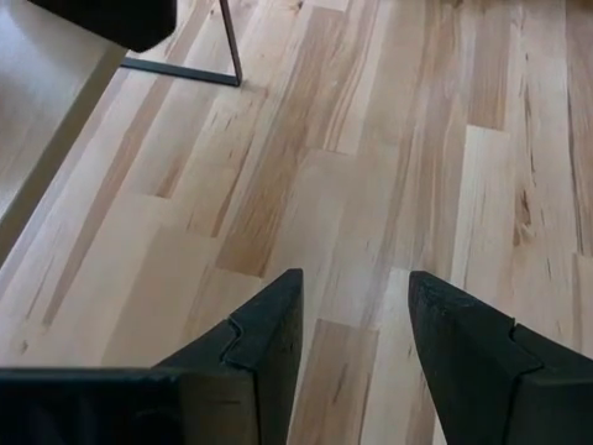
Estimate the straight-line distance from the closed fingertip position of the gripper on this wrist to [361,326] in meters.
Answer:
0.177

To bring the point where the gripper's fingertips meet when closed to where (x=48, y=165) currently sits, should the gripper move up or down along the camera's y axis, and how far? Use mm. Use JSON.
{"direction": "up", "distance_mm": 44}

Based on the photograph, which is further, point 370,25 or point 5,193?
point 370,25

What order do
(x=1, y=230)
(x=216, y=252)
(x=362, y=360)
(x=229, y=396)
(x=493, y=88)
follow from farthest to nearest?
1. (x=493, y=88)
2. (x=216, y=252)
3. (x=362, y=360)
4. (x=1, y=230)
5. (x=229, y=396)

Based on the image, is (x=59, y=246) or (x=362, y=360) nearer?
(x=362, y=360)

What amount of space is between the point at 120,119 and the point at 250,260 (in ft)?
0.581

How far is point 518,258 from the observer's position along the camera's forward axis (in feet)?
0.950

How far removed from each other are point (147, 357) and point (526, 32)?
448 mm

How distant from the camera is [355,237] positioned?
30.3 centimetres

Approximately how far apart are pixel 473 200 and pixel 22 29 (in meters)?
0.304

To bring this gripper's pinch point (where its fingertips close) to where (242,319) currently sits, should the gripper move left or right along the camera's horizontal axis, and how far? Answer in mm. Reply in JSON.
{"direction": "left", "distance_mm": 27}

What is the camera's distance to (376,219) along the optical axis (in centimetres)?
30.8

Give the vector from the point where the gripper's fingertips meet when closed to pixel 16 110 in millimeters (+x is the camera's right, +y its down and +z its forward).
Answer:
(-136, -67, 68)

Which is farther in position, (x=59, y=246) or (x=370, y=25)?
(x=370, y=25)

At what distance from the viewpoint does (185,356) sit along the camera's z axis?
0.065 m

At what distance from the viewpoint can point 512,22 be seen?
0.392m

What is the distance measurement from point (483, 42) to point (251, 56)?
227 millimetres

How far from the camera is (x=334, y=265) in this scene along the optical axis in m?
0.295

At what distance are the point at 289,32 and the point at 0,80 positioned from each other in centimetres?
27.5

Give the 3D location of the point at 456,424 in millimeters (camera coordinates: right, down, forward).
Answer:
(32, 40, 77)

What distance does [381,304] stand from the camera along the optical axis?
0.281 meters

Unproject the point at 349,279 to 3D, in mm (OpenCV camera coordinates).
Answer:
(39, 42, 289)

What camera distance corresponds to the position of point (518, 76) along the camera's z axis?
14.27 inches

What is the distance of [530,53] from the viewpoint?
1.226ft

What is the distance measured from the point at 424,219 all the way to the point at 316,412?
16.0 centimetres

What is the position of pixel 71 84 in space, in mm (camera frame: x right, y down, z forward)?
(-99, -61, 182)

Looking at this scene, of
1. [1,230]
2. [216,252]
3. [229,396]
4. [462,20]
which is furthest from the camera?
[462,20]
